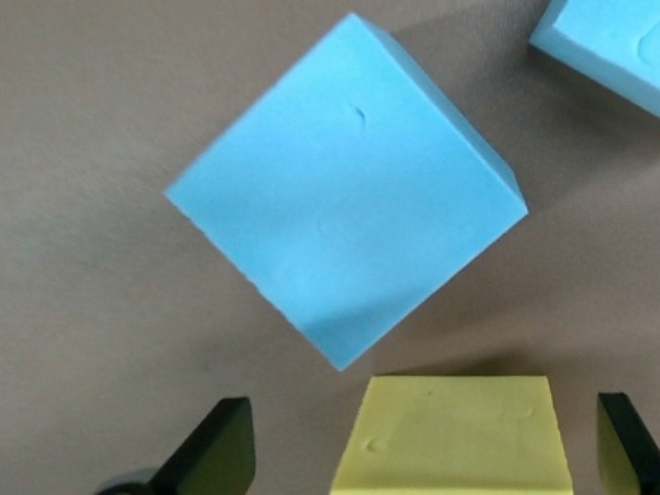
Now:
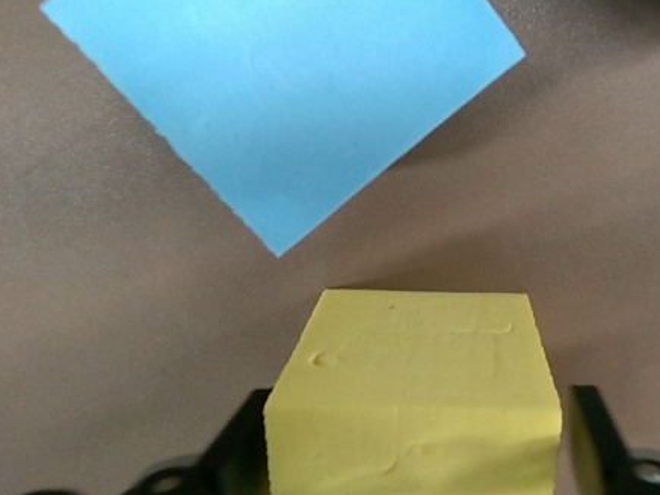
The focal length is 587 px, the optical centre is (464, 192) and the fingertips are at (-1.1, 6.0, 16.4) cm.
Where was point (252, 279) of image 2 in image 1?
[311, 369]
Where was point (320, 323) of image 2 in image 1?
[370, 410]
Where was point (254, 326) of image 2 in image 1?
[313, 409]
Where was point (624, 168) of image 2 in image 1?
[625, 266]
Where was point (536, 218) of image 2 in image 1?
[551, 310]
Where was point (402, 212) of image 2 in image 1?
[436, 309]
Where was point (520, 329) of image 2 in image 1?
[539, 413]
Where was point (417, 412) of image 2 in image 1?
[453, 492]
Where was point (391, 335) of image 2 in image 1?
[431, 421]
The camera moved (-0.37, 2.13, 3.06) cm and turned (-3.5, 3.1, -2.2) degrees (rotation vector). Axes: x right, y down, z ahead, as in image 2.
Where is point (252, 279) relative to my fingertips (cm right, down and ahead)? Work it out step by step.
In image 1: (311, 369)
Lens distortion: small
With the camera's turn undone = (311, 369) rotated by (3.5, -3.1, 2.2) degrees = (273, 326)
Parallax in y = 326 - 279 = 47 px
Pixels from centre = 326 - 192 = 134 px
Depth = (focal length * move down - pixels from centre * move ahead) / parallax = (587 * 2.13 - 134 * 3.06) / 47 = (1250.31 - 410.04) / 47 = 840.27 / 47 = 17.9 cm
Right of the camera = (x - centre x) * depth / focal length = (252 - 464) * 17.9 / 587 = -6.5 cm
Down from the camera = (y - centre y) * depth / focal length = (279 - 192) * 17.9 / 587 = 2.7 cm
Offset = (right, down, depth) - fingertips = (-6.5, 2.7, 17.9) - (-1.1, 6.0, 16.4) = (-5.4, -3.3, 1.5) cm
Between the fingers? no
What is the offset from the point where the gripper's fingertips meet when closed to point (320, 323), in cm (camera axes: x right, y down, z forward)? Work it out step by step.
In image 1: (370, 410)
Lens distortion: small
With the camera's turn undone = (370, 410) rotated by (3.5, -3.1, 2.2) degrees = (332, 368)
Parallax in y = 368 - 323 = 45 px
Pixels from centre = 368 - 192 = 176 px
Depth = (focal length * move down - pixels from centre * move ahead) / parallax = (587 * 2.13 - 176 * 3.06) / 45 = (1250.31 - 538.56) / 45 = 711.75 / 45 = 15.8 cm
Right of the camera = (x - centre x) * depth / focal length = (320 - 464) * 15.8 / 587 = -3.9 cm
Down from the camera = (y - centre y) * depth / focal length = (323 - 192) * 15.8 / 587 = 3.5 cm
Offset = (right, down, depth) - fingertips = (-3.9, 3.5, 15.8) - (-1.1, 6.0, 16.4) = (-2.8, -2.5, -0.6) cm
Between the fingers? no
